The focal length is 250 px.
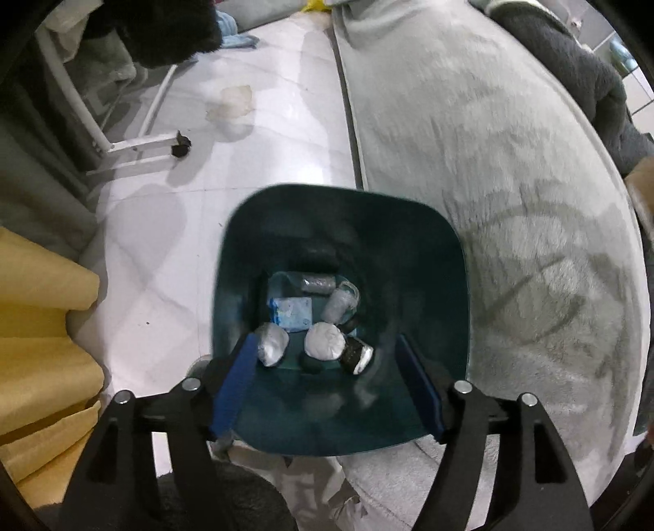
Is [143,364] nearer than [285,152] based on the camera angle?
Yes

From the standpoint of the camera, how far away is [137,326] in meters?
0.391

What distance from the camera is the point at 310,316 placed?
0.447 metres

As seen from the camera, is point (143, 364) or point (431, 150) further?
point (143, 364)

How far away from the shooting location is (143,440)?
5.2 cm

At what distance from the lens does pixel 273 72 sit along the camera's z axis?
22.78 inches

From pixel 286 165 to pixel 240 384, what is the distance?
1.701 feet

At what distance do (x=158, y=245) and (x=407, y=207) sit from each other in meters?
0.464

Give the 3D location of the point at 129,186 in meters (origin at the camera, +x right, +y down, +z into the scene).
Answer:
(-0.455, -0.195, 0.429)

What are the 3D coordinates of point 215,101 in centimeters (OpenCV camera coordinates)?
(-29.6, -45.6, 51.7)

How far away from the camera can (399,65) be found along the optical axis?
0.287 m

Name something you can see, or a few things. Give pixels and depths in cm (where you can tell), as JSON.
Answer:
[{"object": "grey roll", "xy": [317, 285], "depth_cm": 45.9}, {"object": "yellow curtain", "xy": [37, 327]}, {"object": "grey fleece cover", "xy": [491, 143], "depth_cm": 17.0}, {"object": "blue-white packet", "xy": [290, 313], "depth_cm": 44.2}, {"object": "stain", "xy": [231, 102], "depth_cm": 52.7}, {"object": "dark teal trash bin", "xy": [429, 253], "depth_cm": 26.8}]

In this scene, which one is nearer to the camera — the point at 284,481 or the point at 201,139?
the point at 284,481

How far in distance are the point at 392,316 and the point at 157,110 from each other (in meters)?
0.781

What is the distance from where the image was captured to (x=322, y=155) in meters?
0.546

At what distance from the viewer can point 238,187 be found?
0.488m

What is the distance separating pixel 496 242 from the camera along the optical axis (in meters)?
0.181

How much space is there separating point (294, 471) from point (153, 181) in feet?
2.322
